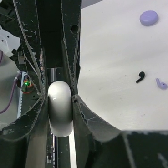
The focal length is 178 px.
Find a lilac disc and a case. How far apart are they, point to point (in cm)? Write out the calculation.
Lilac disc: pixel (149, 17), depth: about 51.9 cm
Case: pixel (60, 108), depth: about 13.8 cm
Offset across the image: about 32.7 cm
Depth offset = 51.9 - 13.8 = 38.1 cm
Straight-line distance = sqrt(offset across the image^2 + depth offset^2) = sqrt(32.7^2 + 38.1^2) = 50.2 cm
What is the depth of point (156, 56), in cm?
46.8
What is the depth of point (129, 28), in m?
0.551
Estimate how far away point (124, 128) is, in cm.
41.2
